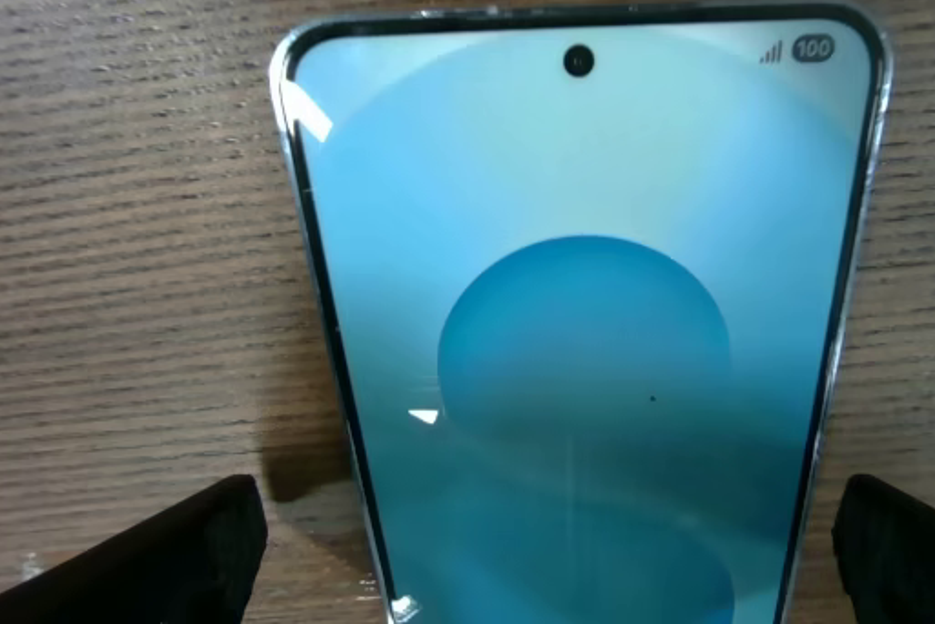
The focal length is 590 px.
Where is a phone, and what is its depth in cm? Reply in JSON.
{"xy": [580, 170], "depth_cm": 7.6}
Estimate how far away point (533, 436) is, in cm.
9.2
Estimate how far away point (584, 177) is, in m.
0.076
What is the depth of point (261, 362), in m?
0.092
